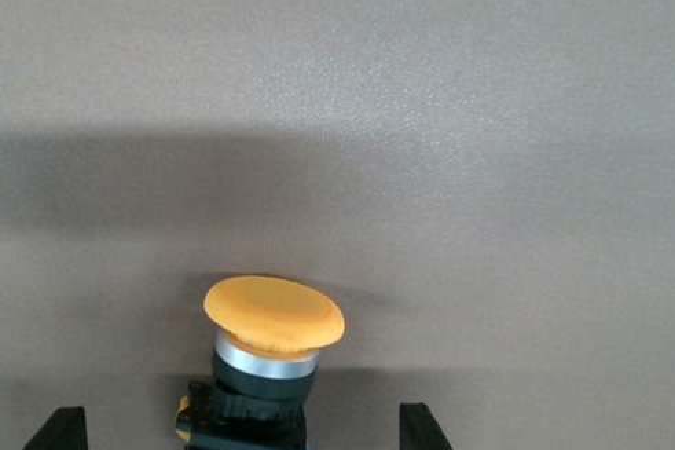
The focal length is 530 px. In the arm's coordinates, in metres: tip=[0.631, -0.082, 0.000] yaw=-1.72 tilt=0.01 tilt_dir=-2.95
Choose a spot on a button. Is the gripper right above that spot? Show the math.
Button: pixel (260, 406)
Where the gripper would land: (242, 414)
Gap right in the picture ≈ 0.007 m
Gap up in the picture ≈ 0.010 m
Picture right, in the arm's axes = (cos(yaw), sin(yaw)) = (cos(-1.72), sin(-1.72)) = (-0.149, -0.989)
Picture up, in the arm's axes = (-sin(yaw), cos(yaw)) = (0.989, -0.149)
Move = gap right × picture right + gap up × picture up = 0.007 × (-0.149, -0.989) + 0.010 × (0.989, -0.149) = (0.009, -0.008) m
Goal = tip + move = (0.631, -0.082) + (0.009, -0.008) = (0.640, -0.090) m
Length of the move = √(0.009² + (-0.008)²) = 0.012 m
Lined up (within 0.02 m)? 0.012 < 0.02, so yes
